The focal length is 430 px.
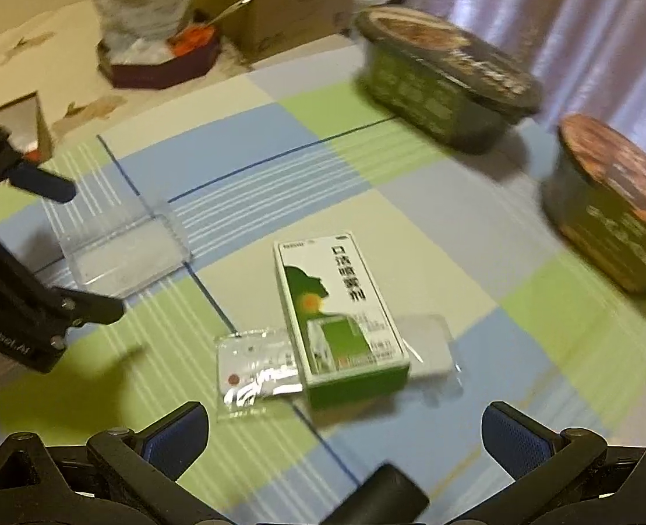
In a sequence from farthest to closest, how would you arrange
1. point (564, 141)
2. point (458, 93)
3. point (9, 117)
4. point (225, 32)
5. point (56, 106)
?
point (225, 32) > point (56, 106) > point (9, 117) > point (458, 93) > point (564, 141)

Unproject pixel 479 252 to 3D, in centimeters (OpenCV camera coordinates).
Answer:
(12.4, -1.0, 33.2)

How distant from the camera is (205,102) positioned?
39.5 cm

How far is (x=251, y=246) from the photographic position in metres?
0.30

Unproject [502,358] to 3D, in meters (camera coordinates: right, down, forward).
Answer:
(0.123, 0.065, 0.277)

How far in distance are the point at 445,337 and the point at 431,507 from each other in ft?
0.35

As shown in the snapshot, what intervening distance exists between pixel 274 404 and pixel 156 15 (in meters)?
1.01

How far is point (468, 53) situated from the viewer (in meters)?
0.36

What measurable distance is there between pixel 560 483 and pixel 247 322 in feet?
0.73

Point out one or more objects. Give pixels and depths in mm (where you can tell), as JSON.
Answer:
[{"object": "black cylinder", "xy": [382, 498], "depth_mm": 206}, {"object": "clear plastic container", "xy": [126, 247]}, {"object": "clear packet", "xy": [260, 370]}, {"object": "green-and-white box", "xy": [342, 317], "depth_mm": 221}]

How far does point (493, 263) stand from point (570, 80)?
1144 millimetres

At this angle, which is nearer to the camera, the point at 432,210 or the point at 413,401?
the point at 413,401

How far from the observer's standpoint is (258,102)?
1.330 ft

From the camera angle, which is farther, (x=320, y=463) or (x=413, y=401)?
(x=413, y=401)

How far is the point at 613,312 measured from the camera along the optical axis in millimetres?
318

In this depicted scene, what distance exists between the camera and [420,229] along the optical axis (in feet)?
1.10

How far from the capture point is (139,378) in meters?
0.23

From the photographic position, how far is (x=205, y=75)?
0.92m
